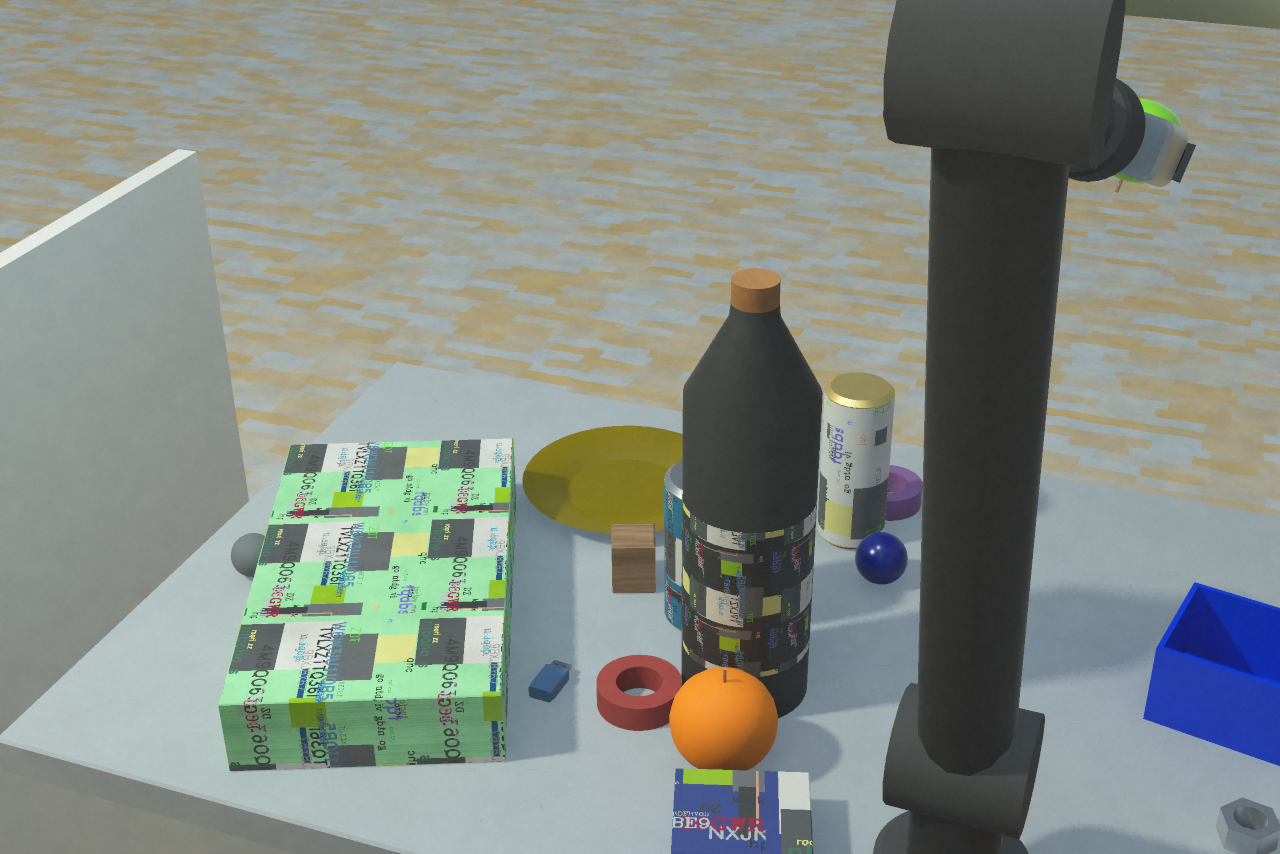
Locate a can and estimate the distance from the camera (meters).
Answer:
(855, 458), 1.251 meters

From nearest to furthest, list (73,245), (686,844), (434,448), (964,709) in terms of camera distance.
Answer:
(964,709)
(686,844)
(434,448)
(73,245)

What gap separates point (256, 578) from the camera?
117.2cm

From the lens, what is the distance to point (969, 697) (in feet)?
2.770

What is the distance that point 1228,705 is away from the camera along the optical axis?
1.078 m

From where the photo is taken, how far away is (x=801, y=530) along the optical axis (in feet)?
3.461

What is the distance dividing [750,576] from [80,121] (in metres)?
3.826

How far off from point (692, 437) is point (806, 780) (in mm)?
225

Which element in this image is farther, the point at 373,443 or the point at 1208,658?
the point at 373,443

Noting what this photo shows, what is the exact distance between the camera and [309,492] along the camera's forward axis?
4.169ft

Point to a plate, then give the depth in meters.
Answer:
(604,477), 1.386 meters

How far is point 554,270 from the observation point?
3571 mm

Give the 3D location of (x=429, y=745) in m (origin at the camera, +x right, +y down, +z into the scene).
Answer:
(-0.137, 0.208, 1.076)

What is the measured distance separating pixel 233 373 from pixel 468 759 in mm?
2218

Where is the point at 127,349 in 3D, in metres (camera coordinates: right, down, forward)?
(-0.469, -0.071, 1.509)

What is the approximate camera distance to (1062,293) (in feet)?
11.319

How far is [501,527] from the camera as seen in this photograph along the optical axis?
1.226 metres

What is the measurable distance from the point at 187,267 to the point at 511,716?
2.183 ft

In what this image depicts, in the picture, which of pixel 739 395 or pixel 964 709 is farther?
pixel 739 395
